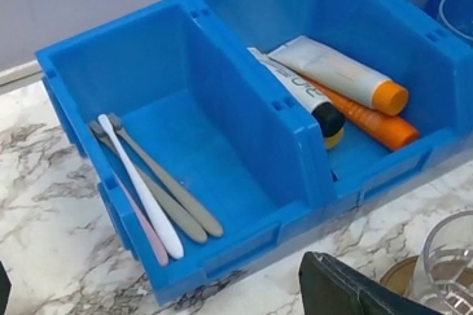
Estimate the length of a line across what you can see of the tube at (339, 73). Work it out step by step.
Physical size ≈ 3.4 cm
Edge pixels: (332, 89), (348, 58)
Apparent size = √((348 - 332)² + (89 - 58)²) = 35 px
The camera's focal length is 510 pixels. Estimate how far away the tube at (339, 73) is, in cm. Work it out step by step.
Distance from the camera = focal length · physical size / apparent size = 510 · 3.4 / 35 = 49.5 cm
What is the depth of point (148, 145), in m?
0.523
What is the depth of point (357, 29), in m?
0.495
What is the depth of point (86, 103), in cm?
51.2
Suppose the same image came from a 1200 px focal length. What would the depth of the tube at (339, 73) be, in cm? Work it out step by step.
Distance from the camera = focal length · physical size / apparent size = 1200 · 3.4 / 35 = 116.6 cm
